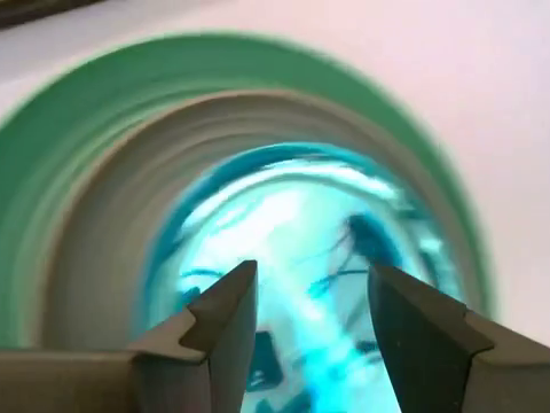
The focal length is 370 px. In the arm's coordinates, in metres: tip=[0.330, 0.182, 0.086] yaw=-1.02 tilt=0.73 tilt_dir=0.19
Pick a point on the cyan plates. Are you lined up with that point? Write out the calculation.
Cyan plates: pixel (297, 230)
Spot straight below the gripper: (262, 294)
Gap right in the image ≈ 0.017 m
Gap up in the image ≈ 0.029 m
Image right, in the arm's axes = (cos(yaw), sin(yaw)) = (cos(-1.02), sin(-1.02)) = (0.523, -0.852)
Image up, in the arm's axes = (-sin(yaw), cos(yaw)) = (0.852, 0.523)
Move = gap right * image right + gap up * image up = 0.017 * (0.523, -0.852) + 0.029 * (0.852, 0.523) = (0.034, 0.001) m
Goal = tip + move = (0.330, 0.182) + (0.034, 0.001) = (0.364, 0.183) m
Length of the move = sqrt(0.034^2 + 0.001^2) = 0.034 m
Lined up (within 0.02 m)? 0.034 >= 0.02, so no
